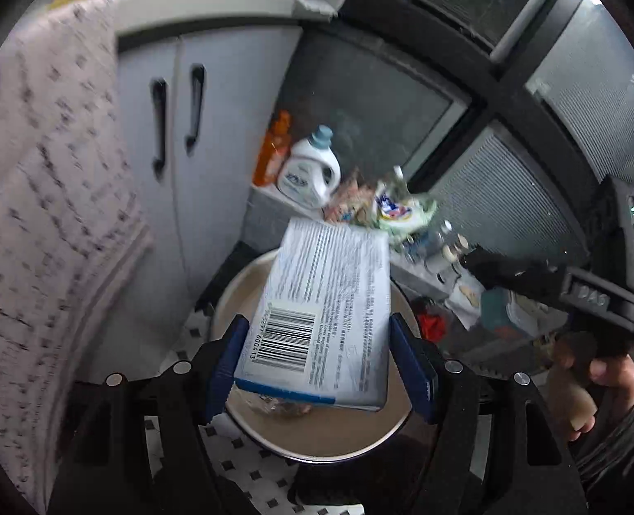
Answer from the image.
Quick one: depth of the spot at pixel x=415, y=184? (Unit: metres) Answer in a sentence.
The spot at pixel x=415, y=184 has a depth from the camera of 0.688 m.
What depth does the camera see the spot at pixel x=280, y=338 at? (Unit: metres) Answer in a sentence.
Measured from the camera, the spot at pixel x=280, y=338 is 0.102 m away.
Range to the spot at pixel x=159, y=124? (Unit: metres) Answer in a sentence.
Relative to the camera, the spot at pixel x=159, y=124 sits at a depth of 0.209 m.
